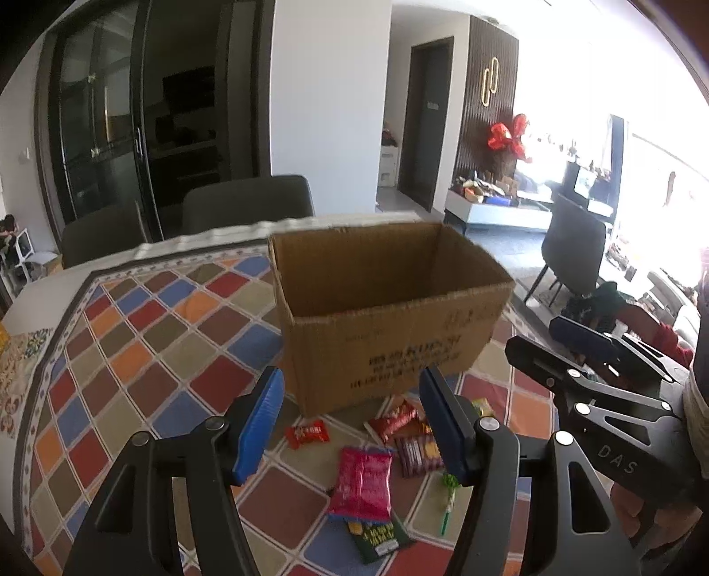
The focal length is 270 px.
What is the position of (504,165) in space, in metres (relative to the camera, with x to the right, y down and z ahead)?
(1.546, -1.382, 2.192)

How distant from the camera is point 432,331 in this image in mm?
237

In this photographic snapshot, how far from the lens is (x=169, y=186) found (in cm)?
253.3

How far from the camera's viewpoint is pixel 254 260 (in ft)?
1.740

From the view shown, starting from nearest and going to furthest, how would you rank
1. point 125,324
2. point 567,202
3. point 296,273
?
point 296,273 < point 125,324 < point 567,202

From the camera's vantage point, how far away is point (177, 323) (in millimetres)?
377

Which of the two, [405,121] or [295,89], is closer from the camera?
[295,89]

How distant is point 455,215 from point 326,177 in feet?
5.031

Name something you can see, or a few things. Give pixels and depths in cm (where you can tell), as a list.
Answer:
- tablecloth [146, 337]: 34.6 cm
- dark green packet [379, 536]

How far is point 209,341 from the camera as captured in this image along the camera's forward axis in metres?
0.354

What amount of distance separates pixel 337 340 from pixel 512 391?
272mm

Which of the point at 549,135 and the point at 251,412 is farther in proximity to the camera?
the point at 549,135

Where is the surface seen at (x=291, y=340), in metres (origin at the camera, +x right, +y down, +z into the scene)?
(-0.043, 0.028, 0.192)

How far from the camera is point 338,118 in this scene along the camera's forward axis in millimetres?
1173

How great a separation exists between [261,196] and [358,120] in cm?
89.1

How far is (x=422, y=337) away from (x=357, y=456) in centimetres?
13.2

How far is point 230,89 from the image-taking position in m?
1.042

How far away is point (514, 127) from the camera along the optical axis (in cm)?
198.6
